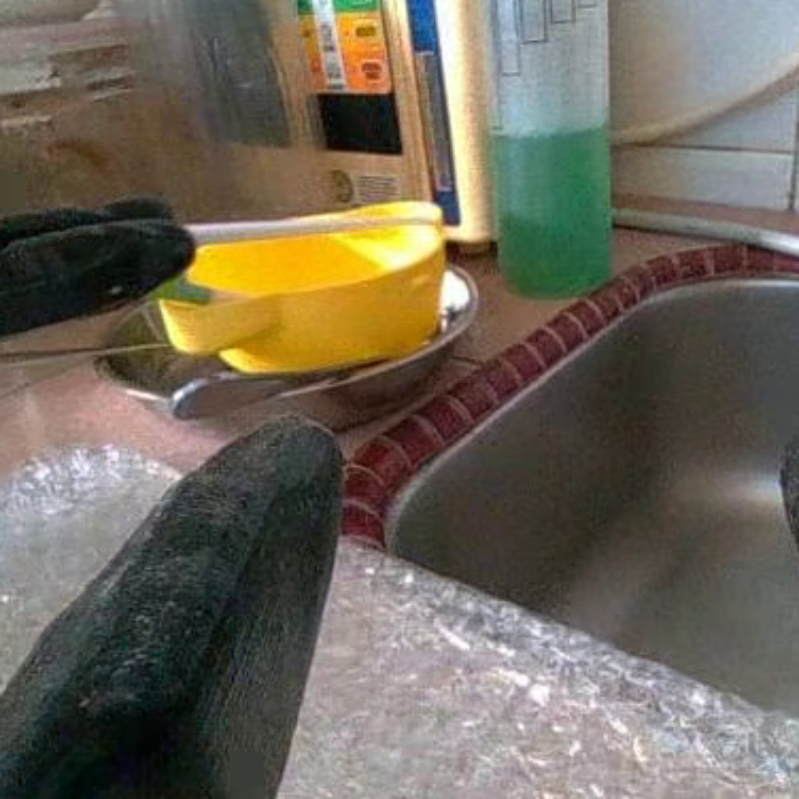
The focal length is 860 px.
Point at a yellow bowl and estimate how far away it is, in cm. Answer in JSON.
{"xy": [315, 300], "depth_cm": 31.1}
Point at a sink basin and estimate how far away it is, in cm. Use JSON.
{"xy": [613, 502], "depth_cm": 46.3}
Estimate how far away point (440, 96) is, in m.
0.429
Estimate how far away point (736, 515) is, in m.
0.503
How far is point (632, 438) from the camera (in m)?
0.470
